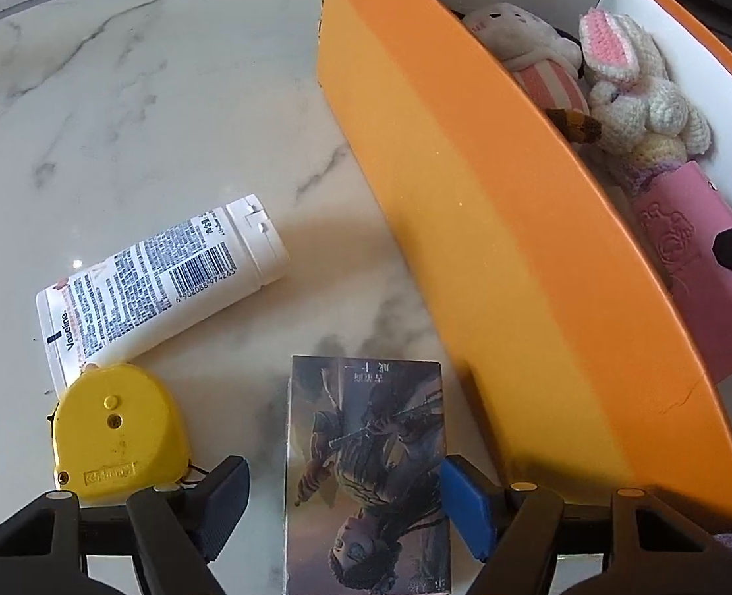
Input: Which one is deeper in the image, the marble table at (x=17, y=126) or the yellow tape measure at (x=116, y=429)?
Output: the marble table
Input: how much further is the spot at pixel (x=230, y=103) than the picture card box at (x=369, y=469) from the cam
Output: 11.6 cm
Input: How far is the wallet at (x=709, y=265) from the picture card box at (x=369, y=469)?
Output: 18.6 cm
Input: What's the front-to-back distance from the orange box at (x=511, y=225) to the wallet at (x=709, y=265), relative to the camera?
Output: 5.3 cm
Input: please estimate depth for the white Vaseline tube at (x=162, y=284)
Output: 18.3 cm
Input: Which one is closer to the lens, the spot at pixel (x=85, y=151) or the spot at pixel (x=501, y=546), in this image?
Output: the spot at pixel (x=501, y=546)
